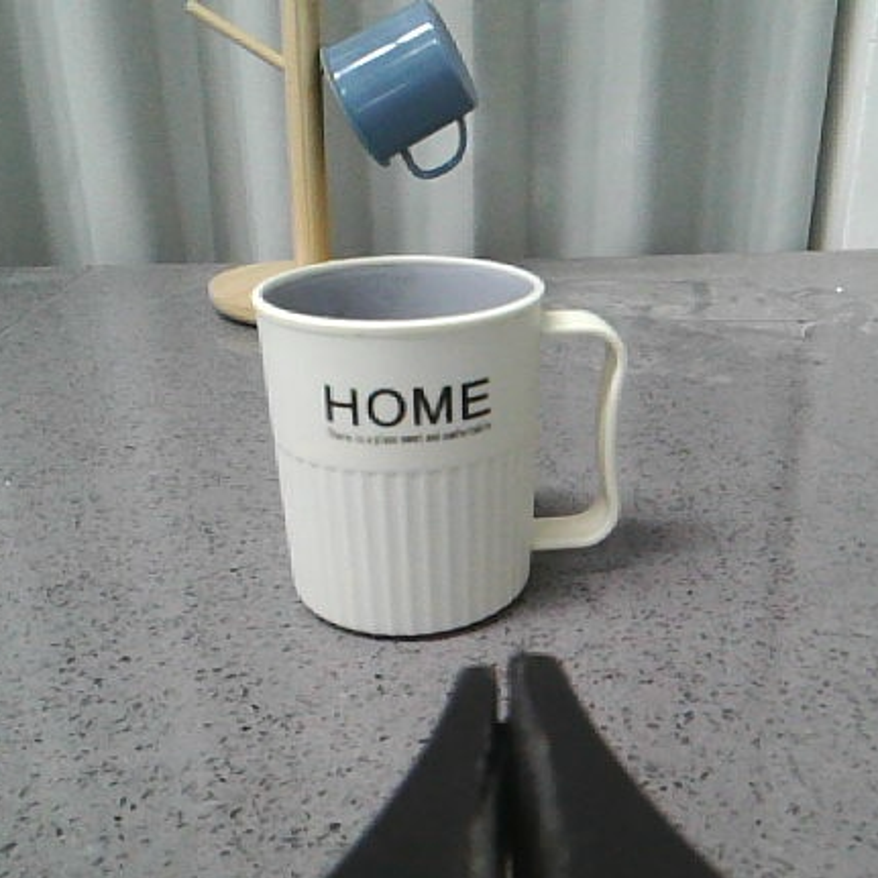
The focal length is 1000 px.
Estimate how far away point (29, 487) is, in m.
0.391
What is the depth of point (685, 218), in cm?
79.1
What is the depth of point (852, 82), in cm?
73.9
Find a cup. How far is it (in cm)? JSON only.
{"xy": [404, 441], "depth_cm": 26.8}
